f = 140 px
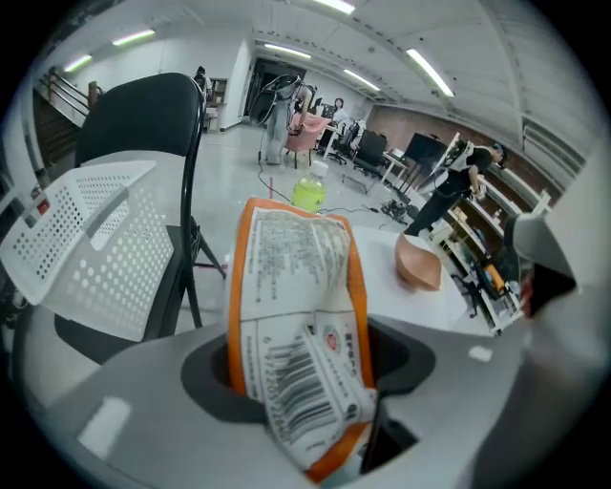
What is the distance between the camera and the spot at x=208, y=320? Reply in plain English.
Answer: 20.8 in or so.
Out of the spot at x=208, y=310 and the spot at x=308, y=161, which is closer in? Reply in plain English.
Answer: The spot at x=208, y=310, by the look of it.
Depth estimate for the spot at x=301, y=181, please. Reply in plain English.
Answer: 9.9 in, roughly.
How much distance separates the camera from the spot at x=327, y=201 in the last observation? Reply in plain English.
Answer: 63.6 in from the camera.
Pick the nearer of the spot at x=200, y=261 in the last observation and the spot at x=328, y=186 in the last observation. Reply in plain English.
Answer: The spot at x=200, y=261 in the last observation.
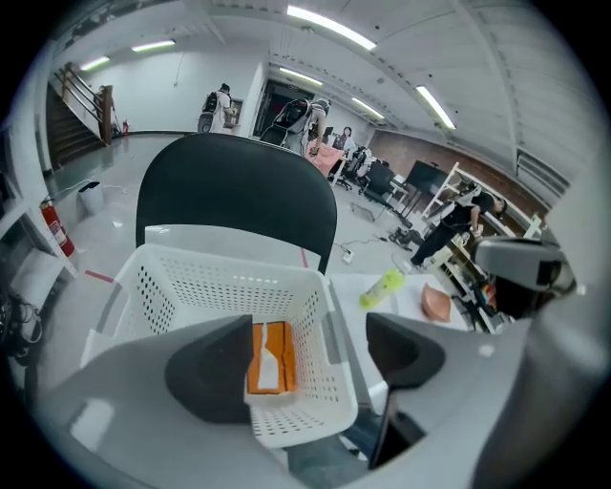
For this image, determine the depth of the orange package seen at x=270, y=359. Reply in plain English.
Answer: Maybe 11.9 in.
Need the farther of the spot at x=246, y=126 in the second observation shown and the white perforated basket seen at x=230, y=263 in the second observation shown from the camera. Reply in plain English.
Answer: The spot at x=246, y=126 in the second observation shown, by depth.
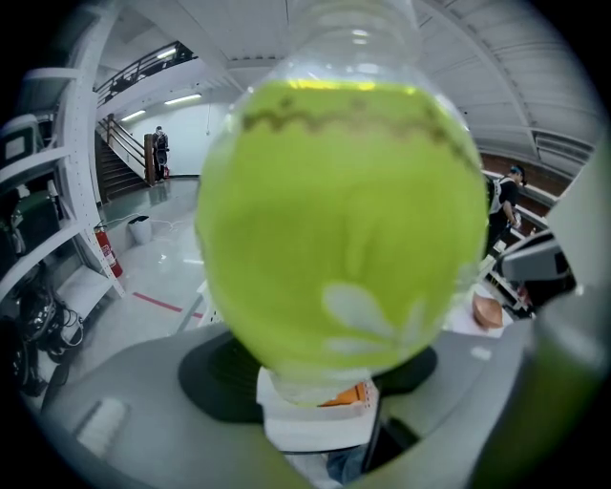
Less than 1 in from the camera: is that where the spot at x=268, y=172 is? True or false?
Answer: False.
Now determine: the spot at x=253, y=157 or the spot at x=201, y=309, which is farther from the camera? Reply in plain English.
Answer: The spot at x=201, y=309 is more distant.
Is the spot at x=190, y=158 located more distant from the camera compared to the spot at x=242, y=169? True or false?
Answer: True.
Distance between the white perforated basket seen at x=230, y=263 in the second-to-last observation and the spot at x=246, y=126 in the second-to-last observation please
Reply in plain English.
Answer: About 188.3 in apart.
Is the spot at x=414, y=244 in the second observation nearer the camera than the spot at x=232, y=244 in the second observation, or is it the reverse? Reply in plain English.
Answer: Pretty sure it's the spot at x=232, y=244 in the second observation.
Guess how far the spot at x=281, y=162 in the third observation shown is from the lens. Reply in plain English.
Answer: I'd say 2.4 in.
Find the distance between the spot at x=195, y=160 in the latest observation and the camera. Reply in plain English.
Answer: Roughly 121.8 in.
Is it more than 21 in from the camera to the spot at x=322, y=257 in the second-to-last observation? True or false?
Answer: False.
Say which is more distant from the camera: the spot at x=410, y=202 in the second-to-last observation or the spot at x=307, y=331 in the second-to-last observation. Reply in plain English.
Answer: The spot at x=410, y=202 in the second-to-last observation, it's more distant.
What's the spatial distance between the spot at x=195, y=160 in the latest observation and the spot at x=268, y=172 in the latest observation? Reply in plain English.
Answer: Best guess: 197.9 in.
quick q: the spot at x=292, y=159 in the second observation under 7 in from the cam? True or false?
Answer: False.
